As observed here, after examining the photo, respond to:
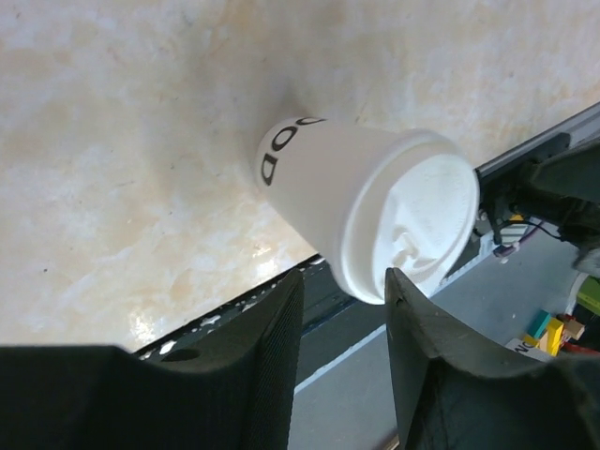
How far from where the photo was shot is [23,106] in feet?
0.624

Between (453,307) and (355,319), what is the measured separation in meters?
0.174

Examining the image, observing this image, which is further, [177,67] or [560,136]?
[560,136]

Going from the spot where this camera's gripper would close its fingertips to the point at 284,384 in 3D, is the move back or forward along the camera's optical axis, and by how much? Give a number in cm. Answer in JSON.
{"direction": "back", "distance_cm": 5.3}

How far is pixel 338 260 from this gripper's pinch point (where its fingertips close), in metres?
0.033

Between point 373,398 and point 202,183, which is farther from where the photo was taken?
point 373,398

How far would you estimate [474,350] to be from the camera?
0.071 m

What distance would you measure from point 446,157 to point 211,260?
0.166m

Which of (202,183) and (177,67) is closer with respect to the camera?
(177,67)

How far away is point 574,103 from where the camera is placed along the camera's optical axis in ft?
1.538

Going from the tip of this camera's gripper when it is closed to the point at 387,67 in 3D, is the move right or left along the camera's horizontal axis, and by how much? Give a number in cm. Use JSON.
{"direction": "right", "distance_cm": 4.8}

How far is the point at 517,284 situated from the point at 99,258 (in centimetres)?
55.7

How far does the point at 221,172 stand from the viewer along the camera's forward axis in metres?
0.253

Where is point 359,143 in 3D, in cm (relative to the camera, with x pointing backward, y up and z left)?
(-19.2, 3.9, -2.9)

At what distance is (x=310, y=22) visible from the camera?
244 mm

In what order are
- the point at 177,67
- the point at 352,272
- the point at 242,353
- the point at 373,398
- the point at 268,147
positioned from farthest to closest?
the point at 373,398
the point at 268,147
the point at 177,67
the point at 352,272
the point at 242,353

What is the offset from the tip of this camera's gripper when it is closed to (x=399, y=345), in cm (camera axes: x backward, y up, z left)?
(4.9, -1.1, -0.9)

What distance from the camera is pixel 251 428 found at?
0.065 m

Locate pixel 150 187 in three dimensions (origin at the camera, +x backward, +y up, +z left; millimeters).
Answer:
(-234, 21, 82)

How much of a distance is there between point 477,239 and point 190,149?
0.345m

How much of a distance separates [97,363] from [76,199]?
207 millimetres

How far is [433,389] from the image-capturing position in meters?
0.064

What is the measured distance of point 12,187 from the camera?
0.657ft

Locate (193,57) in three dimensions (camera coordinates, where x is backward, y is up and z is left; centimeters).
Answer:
(-21.9, 8.8, 5.5)

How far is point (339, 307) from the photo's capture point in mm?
365

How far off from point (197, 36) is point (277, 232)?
13.6cm

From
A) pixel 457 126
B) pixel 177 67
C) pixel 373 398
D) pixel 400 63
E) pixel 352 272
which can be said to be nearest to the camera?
pixel 352 272
